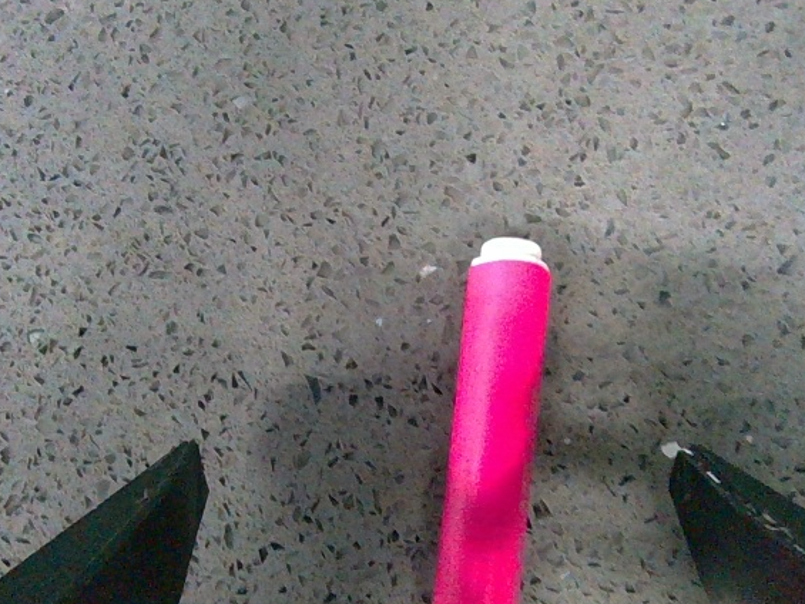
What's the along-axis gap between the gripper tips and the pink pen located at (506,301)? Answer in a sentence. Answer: The forward distance from the fingertips along the approach axis to the pink pen located at (506,301) is 0.5 inches.
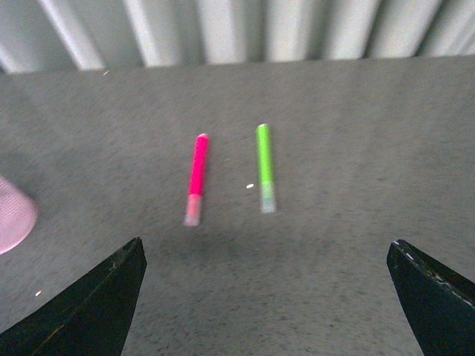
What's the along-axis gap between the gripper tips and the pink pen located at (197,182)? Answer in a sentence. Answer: The forward distance from the fingertips along the approach axis to the pink pen located at (197,182) is 9.3 inches.
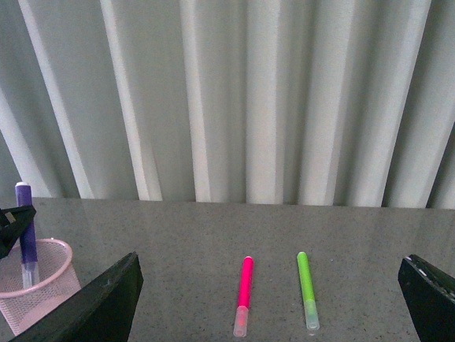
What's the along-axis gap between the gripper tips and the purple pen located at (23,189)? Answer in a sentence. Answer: The forward distance from the fingertips along the approach axis to the purple pen located at (23,189) is 8.6 inches.
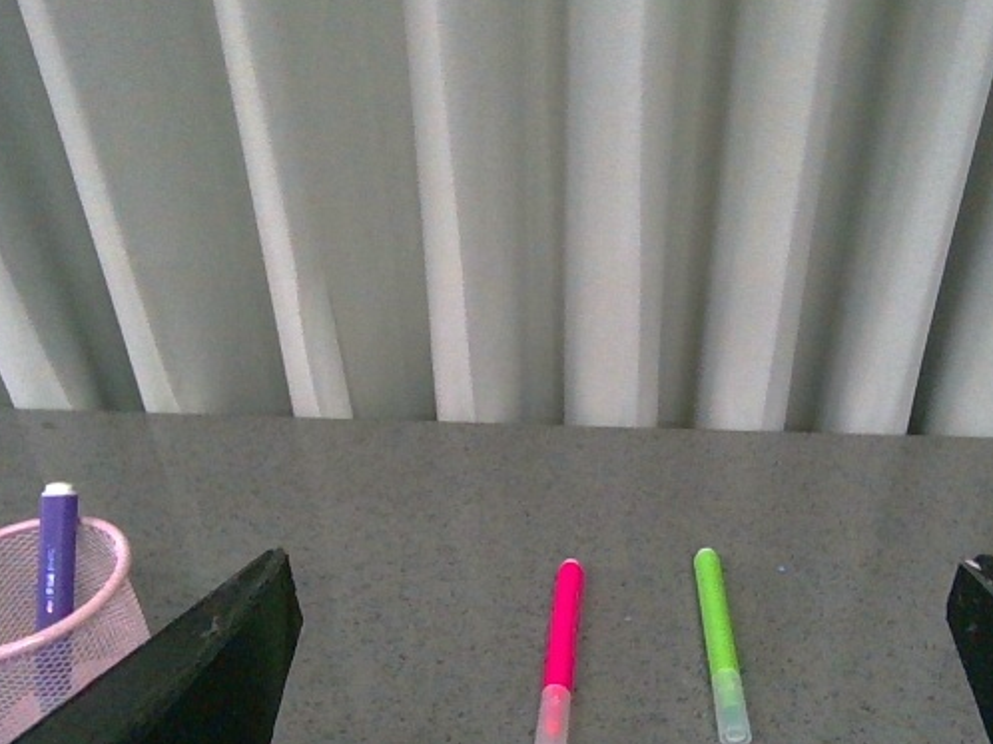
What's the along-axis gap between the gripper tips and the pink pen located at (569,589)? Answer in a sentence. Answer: The forward distance from the fingertips along the approach axis to the pink pen located at (569,589) is 10.7 inches.
